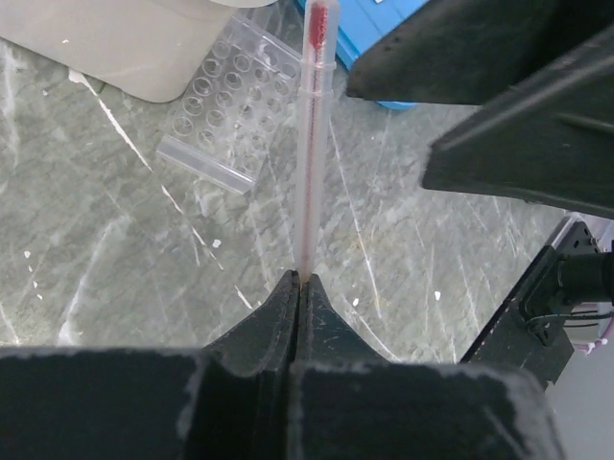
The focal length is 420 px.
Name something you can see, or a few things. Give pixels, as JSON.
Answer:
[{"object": "thin red-tipped tube", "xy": [311, 144]}]

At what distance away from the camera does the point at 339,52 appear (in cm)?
41.3

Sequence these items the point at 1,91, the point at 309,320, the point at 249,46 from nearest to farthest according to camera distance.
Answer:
the point at 309,320 < the point at 1,91 < the point at 249,46

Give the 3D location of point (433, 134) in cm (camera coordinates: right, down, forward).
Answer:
(14.8, -11.2, 47.9)

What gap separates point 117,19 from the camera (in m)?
0.263

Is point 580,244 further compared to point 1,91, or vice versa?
point 580,244

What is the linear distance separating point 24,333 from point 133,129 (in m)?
0.162

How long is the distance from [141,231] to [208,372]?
300 mm

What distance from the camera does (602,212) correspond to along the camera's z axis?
113 mm

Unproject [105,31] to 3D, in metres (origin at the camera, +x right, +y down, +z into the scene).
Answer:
(-0.135, -0.133, 0.279)

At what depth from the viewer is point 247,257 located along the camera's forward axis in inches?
13.79

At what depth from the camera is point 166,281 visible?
12.50 inches

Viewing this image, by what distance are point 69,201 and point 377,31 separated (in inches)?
13.40

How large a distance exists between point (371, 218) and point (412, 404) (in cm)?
39.1

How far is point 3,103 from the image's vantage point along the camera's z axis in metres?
0.287

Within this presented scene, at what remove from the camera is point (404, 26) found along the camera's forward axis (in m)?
0.137

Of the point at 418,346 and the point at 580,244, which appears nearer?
the point at 418,346

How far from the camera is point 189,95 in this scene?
1.140ft
